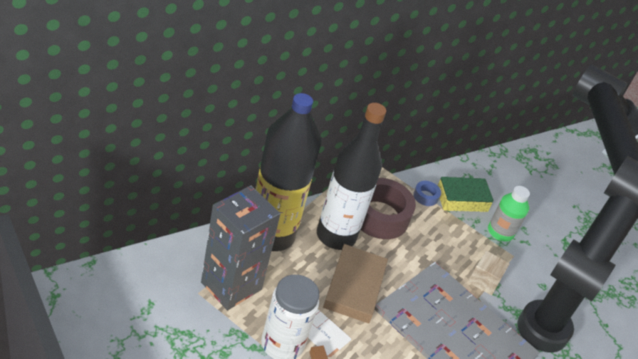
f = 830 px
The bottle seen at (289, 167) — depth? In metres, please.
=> Looks like 1.31 m.
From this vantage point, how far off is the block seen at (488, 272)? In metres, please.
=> 1.46 m, roughly.
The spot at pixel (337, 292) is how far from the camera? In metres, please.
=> 1.39 m, roughly.
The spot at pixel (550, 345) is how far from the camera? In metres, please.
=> Depth: 1.40 m.
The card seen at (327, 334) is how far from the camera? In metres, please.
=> It's roughly 1.36 m from the lens.
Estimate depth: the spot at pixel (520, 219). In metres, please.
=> About 1.55 m from the camera.
